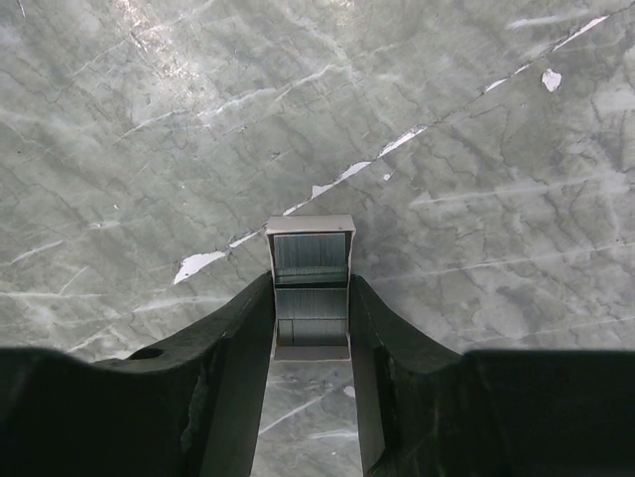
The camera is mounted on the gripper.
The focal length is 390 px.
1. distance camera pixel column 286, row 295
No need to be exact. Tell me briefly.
Somewhere near 0.14 m.
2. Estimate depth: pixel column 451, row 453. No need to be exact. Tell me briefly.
0.04 m or so.
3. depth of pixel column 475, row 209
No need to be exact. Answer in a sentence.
The camera is 0.14 m from pixel column 475, row 209.
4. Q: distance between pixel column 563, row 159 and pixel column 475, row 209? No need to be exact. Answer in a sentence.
It comes to 0.03 m.
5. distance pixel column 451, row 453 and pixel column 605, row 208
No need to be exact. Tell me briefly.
Roughly 0.14 m.
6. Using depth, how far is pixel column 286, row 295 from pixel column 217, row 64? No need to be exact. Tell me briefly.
Around 0.08 m, point to point.
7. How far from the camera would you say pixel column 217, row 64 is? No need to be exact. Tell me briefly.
Somewhere near 0.12 m.
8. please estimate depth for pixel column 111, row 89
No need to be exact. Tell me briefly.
Maybe 0.13 m.
